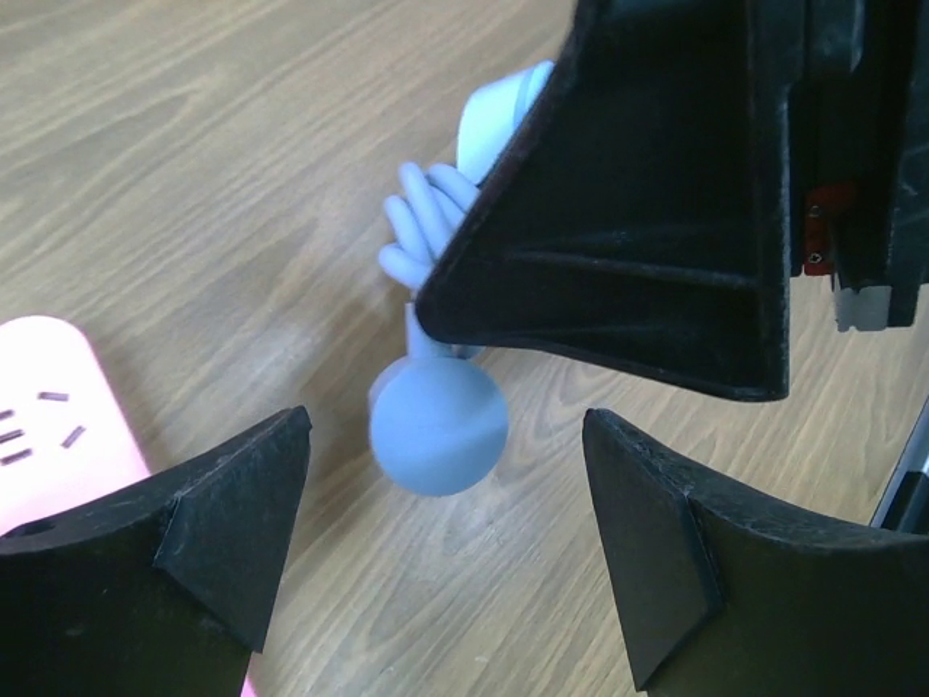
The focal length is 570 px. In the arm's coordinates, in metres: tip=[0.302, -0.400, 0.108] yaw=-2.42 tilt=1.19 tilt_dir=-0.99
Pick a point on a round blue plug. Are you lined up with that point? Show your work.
Round blue plug: pixel (439, 430)
Going straight down, the gripper lands at: (446, 418)
Offset right in the picture ~ -0.003 m
Offset up in the picture ~ -0.004 m
Picture right, in the arm's axes = (cos(yaw), sin(yaw)) = (cos(-2.42), sin(-2.42)) = (-0.751, -0.661)
Picture up, in the arm's axes = (-sin(yaw), cos(yaw)) = (0.661, -0.751)
Move = offset right * picture right + offset up * picture up = -0.003 * (-0.751, -0.661) + (-0.004) * (0.661, -0.751) = (0.000, 0.005) m
New position = tip + move = (0.302, -0.400) + (0.000, 0.005) = (0.302, -0.395) m
Distance to move = sqrt(0.000**2 + 0.005**2) = 0.005 m
Lined up (within 0.02 m)? 0.005 < 0.02, so yes
